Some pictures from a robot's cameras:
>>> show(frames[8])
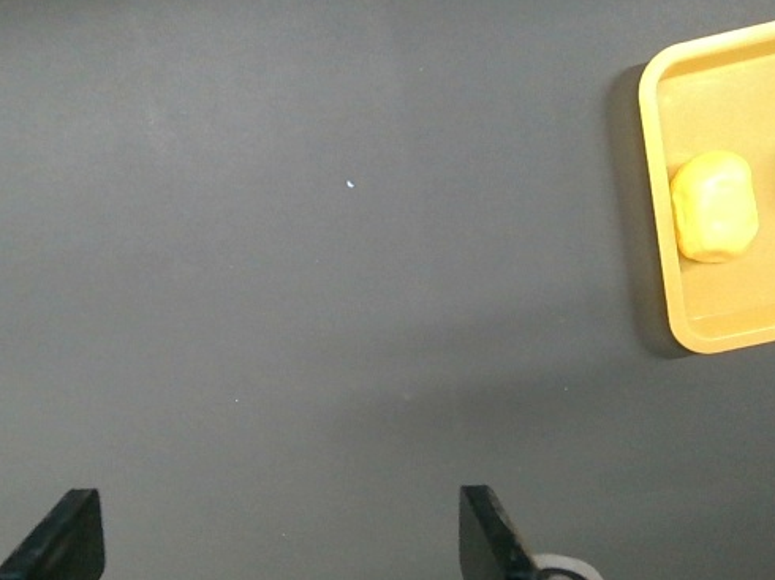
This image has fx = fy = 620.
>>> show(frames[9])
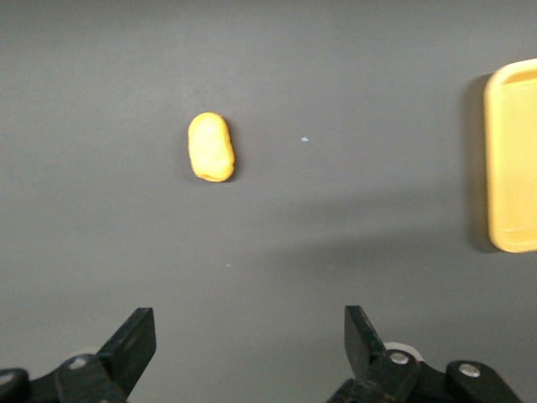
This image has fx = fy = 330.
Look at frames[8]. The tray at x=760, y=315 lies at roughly 541 mm from the camera.
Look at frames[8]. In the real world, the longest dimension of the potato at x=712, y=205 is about 89 mm.
